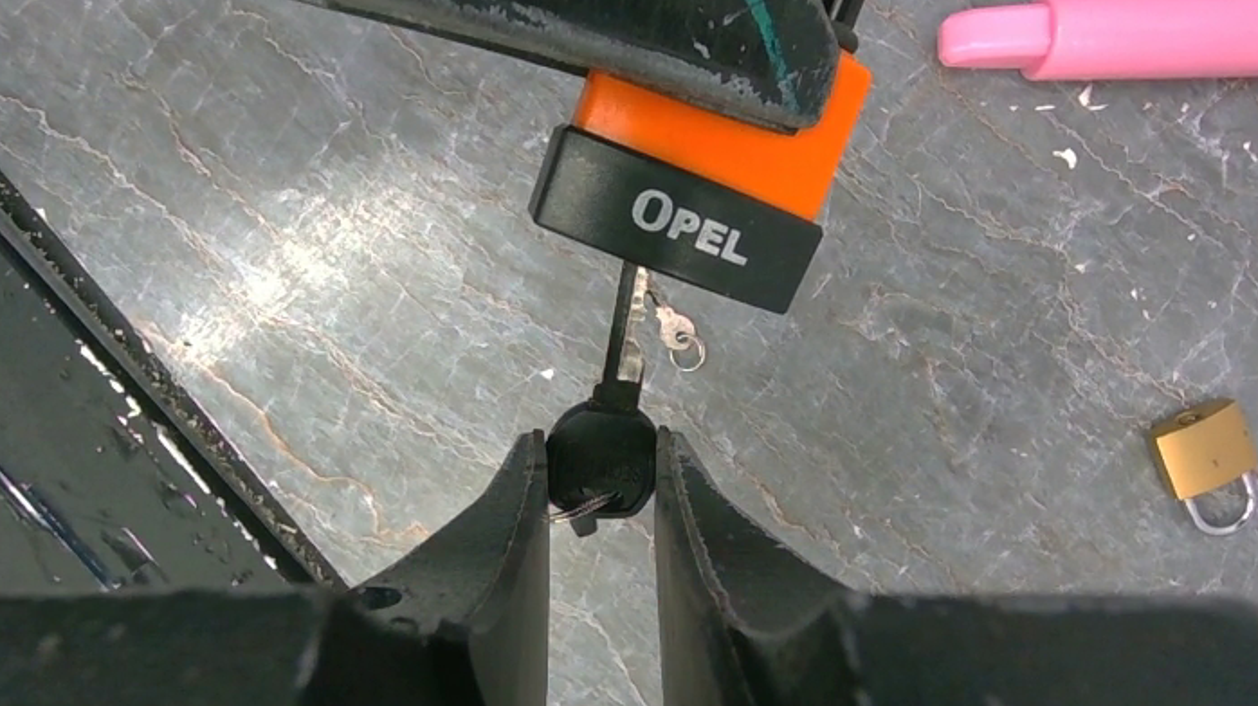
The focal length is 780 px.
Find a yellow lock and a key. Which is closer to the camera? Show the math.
Yellow lock: at (1199, 440), depth ≈ 32.2 cm
Key: at (599, 445), depth ≈ 13.3 cm
Compare the depths: 13.3 < 32.2
Closer: key
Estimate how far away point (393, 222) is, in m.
0.32
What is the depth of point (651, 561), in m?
0.09
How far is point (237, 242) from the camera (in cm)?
31.5
